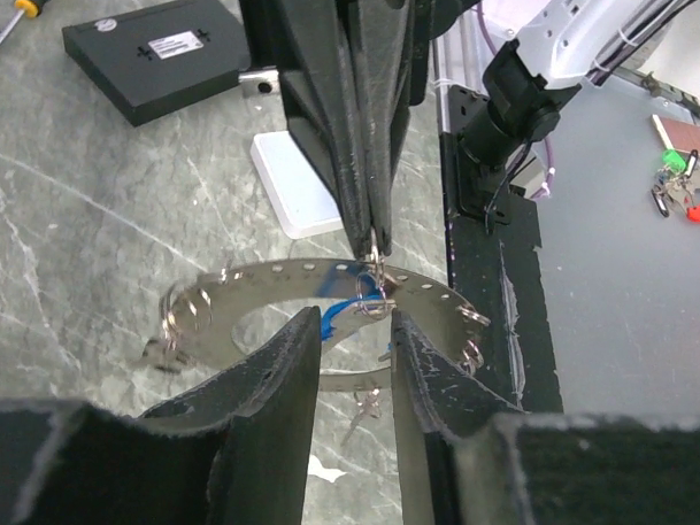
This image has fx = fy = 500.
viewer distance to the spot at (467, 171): 0.563 metres
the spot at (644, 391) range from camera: 0.527 metres
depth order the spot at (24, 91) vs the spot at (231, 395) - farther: The spot at (24, 91)
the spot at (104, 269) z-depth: 0.386 metres
